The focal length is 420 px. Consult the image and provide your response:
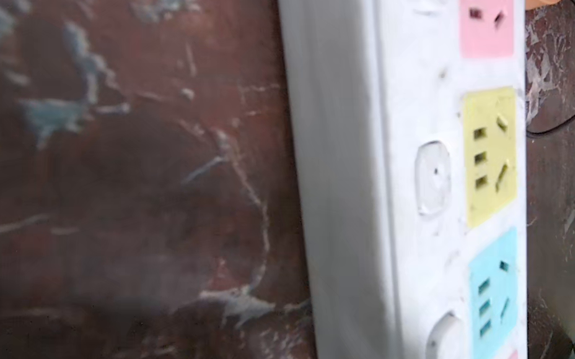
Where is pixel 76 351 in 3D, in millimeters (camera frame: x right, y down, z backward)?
(-34, 27, -80)

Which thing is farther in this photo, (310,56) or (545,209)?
(545,209)

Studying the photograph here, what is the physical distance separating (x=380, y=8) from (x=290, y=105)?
3.0 cm

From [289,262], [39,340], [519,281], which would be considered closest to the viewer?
[39,340]

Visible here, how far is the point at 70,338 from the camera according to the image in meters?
0.08

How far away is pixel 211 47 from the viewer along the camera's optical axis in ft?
0.29

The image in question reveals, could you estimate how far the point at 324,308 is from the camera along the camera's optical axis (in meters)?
0.10

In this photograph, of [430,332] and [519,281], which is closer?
[430,332]

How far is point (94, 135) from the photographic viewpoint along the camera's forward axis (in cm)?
7.8

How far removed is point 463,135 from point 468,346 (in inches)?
2.14

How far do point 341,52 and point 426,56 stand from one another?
20mm

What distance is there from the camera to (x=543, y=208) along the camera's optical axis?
226mm

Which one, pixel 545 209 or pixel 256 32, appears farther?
pixel 545 209

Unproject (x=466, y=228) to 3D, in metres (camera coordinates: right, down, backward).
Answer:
(0.048, 0.012, -0.103)

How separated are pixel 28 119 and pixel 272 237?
0.167 feet

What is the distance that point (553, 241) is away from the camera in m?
0.24

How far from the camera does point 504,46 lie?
11.0cm

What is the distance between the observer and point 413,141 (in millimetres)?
85

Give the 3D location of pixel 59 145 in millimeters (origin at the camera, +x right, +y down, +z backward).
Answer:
(-35, -5, -76)

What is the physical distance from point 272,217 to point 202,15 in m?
0.04

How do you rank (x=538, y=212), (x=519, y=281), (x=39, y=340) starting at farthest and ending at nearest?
(x=538, y=212)
(x=519, y=281)
(x=39, y=340)

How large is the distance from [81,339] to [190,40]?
53mm

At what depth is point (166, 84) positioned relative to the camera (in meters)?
0.09
